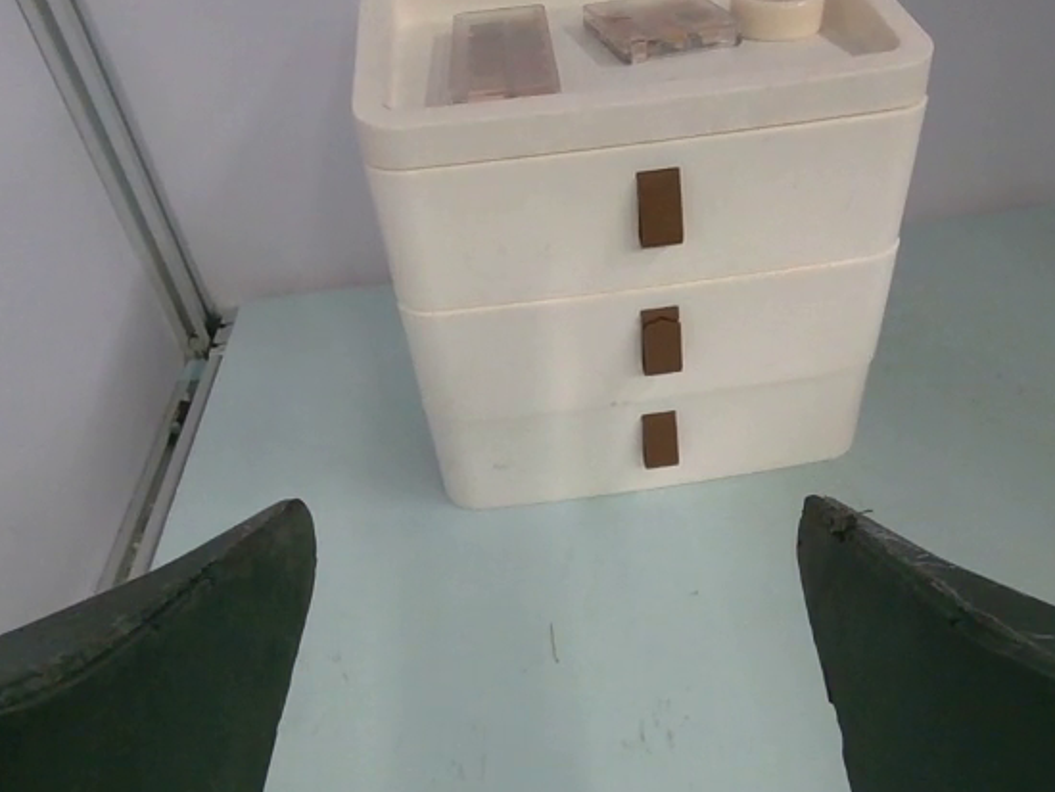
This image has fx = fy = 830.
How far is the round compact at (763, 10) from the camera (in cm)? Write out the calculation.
Real size: about 4.7 cm
Edge pixels: (731, 10), (823, 10)
Size in pixels = 823 - 731 = 92 px
Distance from the camera = focal length * real size / size in pixels = 830 * 4.7 / 92 = 42.4 cm
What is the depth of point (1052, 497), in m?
0.493
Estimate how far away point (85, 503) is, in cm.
55.2
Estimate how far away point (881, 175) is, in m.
0.400
